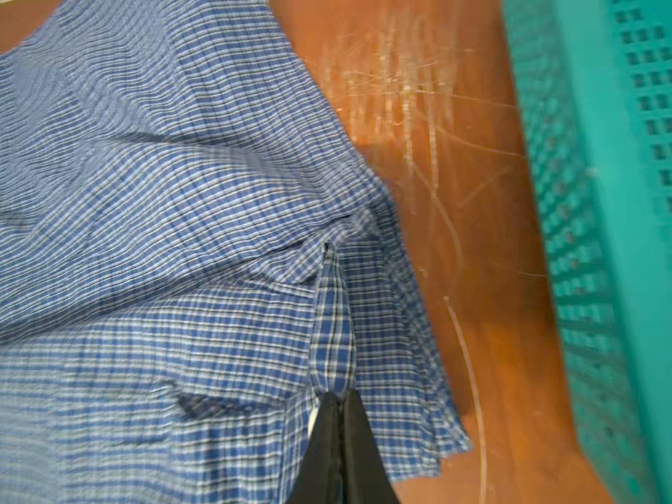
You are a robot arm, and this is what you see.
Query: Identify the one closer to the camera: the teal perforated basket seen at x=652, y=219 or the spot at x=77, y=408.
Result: The teal perforated basket seen at x=652, y=219
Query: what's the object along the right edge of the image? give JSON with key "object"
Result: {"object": "teal perforated plastic basket"}
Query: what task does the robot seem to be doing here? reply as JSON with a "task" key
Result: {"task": "handling a blue and white checked cloth, possibly folding or moving it"}
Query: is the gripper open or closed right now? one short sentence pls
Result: The gripper looks closed, with its tips together.
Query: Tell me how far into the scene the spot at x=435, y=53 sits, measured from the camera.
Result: Approximately 19.5 cm
